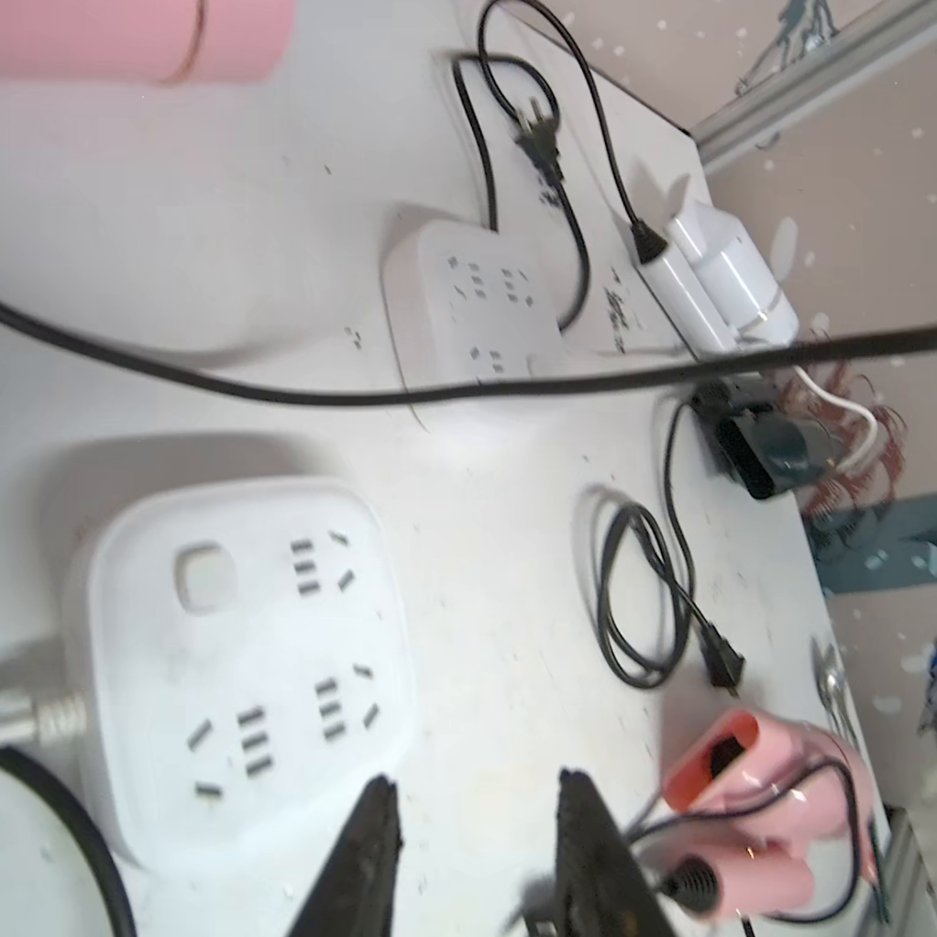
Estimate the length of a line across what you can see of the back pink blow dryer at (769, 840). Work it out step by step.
True span: about 11.7 cm
Opposite edges: (767, 714), (771, 912)
Span in the image = sqrt((771 - 767)^2 + (912 - 714)^2) = 198 px
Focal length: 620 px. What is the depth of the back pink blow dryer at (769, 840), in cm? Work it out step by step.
Distance = focal length * true span / span in the image = 620 * 11.7 / 198 = 36.6 cm
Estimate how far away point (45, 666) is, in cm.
16.8
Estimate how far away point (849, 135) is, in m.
0.65
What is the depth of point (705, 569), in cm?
46.3
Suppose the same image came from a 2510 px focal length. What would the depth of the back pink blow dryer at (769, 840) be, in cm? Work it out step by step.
Distance = focal length * true span / span in the image = 2510 * 11.7 / 198 = 148.3 cm
